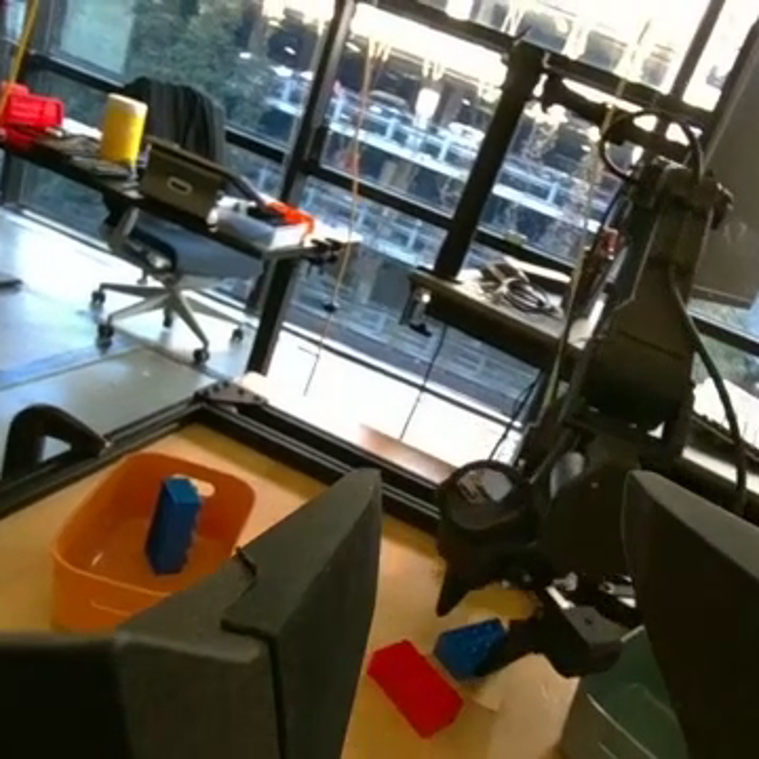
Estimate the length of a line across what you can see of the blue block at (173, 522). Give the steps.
True span: about 7.2 cm
Opposite edges: (159, 574), (186, 479)
Span in the image = sqrt((186 - 159)^2 + (574 - 479)^2) = 99 px
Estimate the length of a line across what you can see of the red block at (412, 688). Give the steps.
True span: about 3.5 cm
Opposite edges: (395, 704), (434, 669)
Span in the image = sqrt((434 - 395)^2 + (704 - 669)^2) = 52 px
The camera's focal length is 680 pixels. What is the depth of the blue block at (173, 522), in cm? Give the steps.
Depth = focal length * true span / span in the image = 680 * 7.2 / 99 = 49.5 cm
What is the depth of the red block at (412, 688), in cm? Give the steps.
Depth = focal length * true span / span in the image = 680 * 3.5 / 52 = 45.8 cm
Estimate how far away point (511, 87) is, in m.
1.115
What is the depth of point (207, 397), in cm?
74.9
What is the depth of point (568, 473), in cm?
42.1
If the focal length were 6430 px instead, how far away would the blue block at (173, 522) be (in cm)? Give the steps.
Depth = focal length * true span / span in the image = 6430 * 7.2 / 99 = 467.6 cm
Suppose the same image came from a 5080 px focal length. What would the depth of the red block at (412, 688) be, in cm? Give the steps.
Depth = focal length * true span / span in the image = 5080 * 3.5 / 52 = 341.9 cm
